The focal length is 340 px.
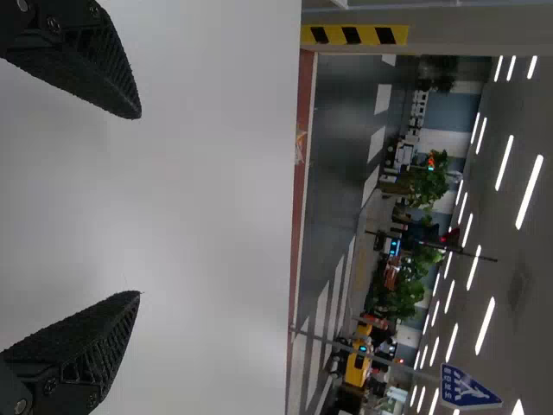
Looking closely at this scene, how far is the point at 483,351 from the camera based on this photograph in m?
5.759

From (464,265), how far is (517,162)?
2.774m

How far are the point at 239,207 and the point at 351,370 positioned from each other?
7698mm

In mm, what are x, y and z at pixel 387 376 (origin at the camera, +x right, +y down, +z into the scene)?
(2850, 4404, 8602)

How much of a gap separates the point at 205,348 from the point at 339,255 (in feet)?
18.019

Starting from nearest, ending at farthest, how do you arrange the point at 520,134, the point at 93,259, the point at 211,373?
the point at 93,259 → the point at 211,373 → the point at 520,134

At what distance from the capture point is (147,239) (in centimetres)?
29.1

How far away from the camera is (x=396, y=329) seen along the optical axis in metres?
10.017

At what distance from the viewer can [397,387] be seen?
851.8 centimetres

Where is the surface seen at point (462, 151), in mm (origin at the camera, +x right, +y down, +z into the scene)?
(5713, -1606, 10313)

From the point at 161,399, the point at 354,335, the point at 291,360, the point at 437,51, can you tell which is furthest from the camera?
the point at 354,335

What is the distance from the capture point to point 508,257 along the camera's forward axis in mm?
5587

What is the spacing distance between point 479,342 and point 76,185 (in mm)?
7575

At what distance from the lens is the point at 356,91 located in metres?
4.707

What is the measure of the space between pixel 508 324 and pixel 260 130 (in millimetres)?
6056

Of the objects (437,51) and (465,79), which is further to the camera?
(465,79)

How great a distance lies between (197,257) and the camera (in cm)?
36.5

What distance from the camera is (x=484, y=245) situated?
6.948 meters

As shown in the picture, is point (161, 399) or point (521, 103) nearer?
point (161, 399)

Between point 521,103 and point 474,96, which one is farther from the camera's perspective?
point 474,96

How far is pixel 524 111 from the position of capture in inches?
248.10

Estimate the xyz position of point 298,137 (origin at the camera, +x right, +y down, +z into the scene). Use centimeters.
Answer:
(14.0, -41.0, 210.1)

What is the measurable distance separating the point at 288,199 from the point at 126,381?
36.1cm
